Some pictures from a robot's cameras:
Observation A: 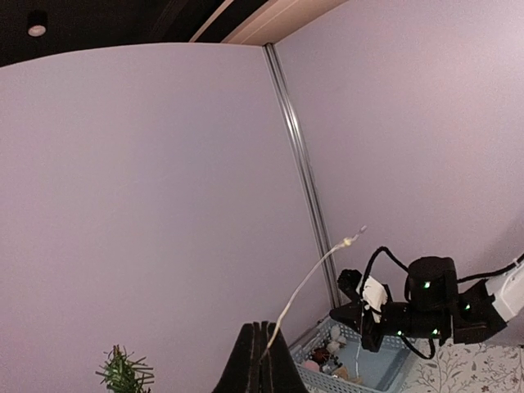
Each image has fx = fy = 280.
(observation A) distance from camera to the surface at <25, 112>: 419 millimetres
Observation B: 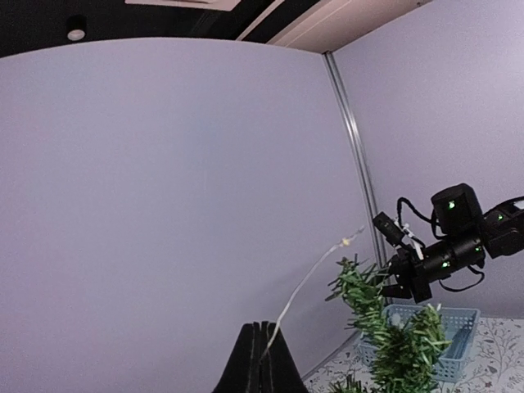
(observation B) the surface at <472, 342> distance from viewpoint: 515 millimetres
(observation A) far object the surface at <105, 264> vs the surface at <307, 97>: the surface at <307, 97>
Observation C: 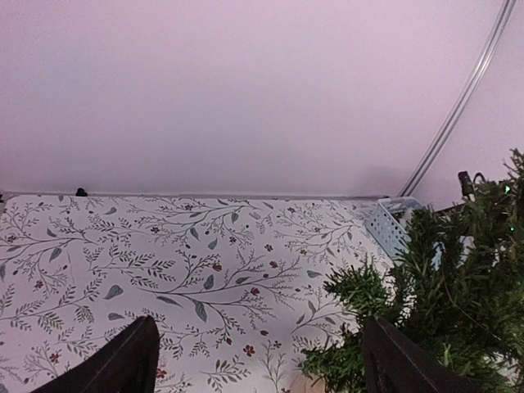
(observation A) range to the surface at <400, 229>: 690 millimetres
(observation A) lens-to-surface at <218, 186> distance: 697 millimetres
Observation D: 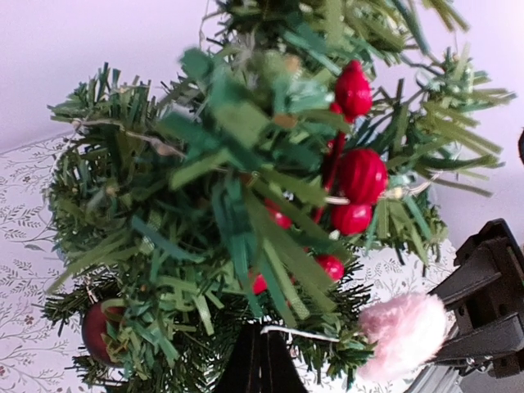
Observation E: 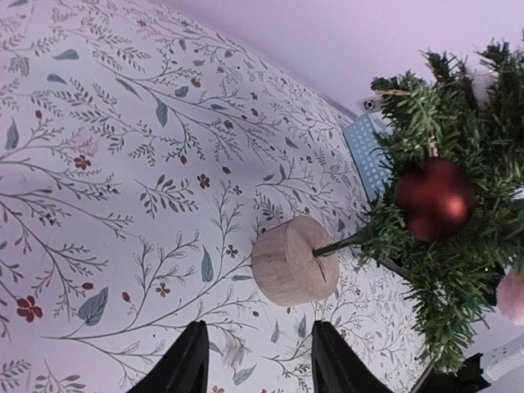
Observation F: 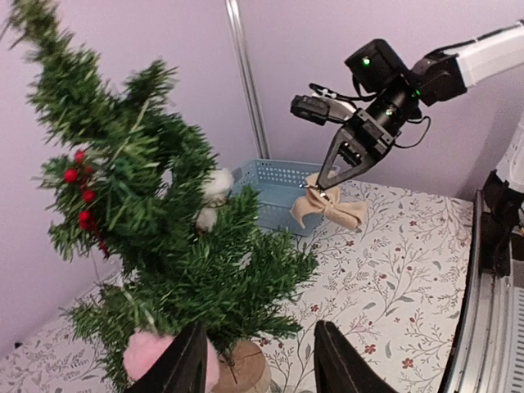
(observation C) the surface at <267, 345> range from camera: 364 millimetres
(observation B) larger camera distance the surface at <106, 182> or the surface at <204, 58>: the surface at <204, 58>
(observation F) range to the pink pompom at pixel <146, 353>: 138 millimetres
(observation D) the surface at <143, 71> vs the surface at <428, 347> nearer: the surface at <428, 347>
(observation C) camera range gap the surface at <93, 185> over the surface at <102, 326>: 182 millimetres
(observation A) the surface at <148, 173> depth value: 589 millimetres
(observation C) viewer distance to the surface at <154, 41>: 369 millimetres
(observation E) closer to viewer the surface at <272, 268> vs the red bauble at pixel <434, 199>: the red bauble at pixel <434, 199>
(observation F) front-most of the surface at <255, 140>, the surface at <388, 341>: the surface at <388, 341>
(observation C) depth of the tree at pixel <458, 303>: 165 millimetres
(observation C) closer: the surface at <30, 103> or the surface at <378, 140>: the surface at <30, 103>
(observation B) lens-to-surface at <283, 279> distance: 678 millimetres
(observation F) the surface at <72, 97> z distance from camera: 147 millimetres
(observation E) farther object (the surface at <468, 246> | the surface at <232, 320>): the surface at <232, 320>
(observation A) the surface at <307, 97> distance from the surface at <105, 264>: 702 millimetres
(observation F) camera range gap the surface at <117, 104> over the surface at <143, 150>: 23 millimetres
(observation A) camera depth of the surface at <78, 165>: 492 millimetres
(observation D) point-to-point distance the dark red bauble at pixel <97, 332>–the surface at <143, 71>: 499 millimetres
